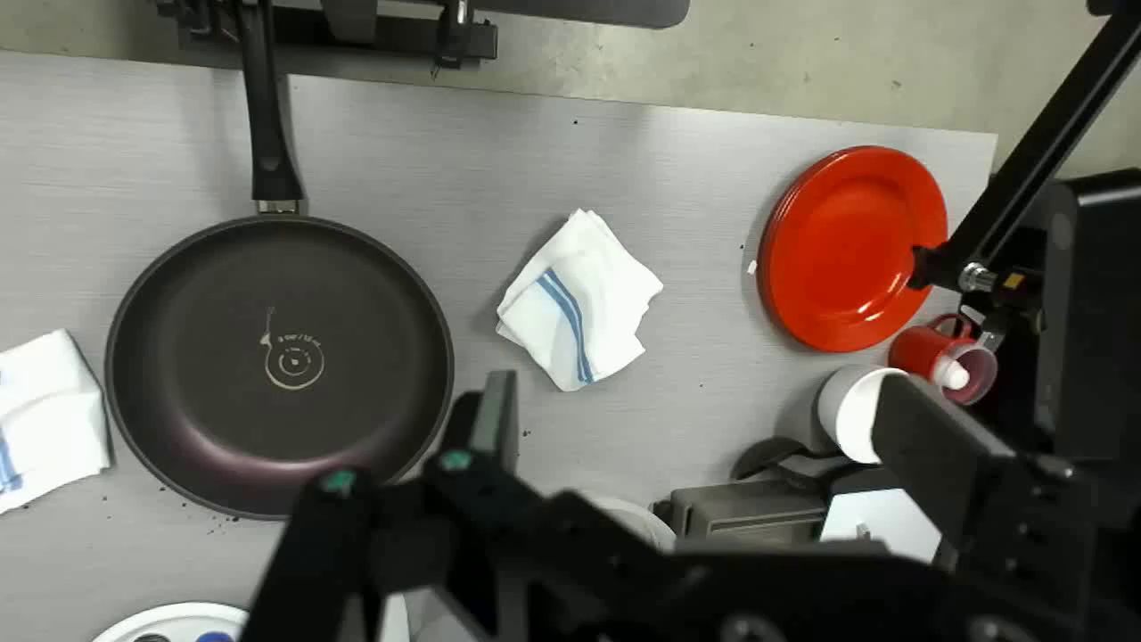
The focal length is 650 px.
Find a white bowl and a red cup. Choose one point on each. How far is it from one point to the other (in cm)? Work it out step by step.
White bowl: at (852, 411), depth ≈ 81.9 cm
Red cup: at (926, 349), depth ≈ 82.7 cm
Difference in the image plane ≈ 12.4 cm
Depth difference = 82.7 - 81.9 = 0.8 cm
Distance = sqrt(difference in the image plane^2 + depth difference^2) = sqrt(12.4^2 + 0.8^2) = 12.4 cm
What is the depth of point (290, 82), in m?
0.619
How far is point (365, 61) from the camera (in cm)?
137.4
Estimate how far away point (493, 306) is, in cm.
72.7
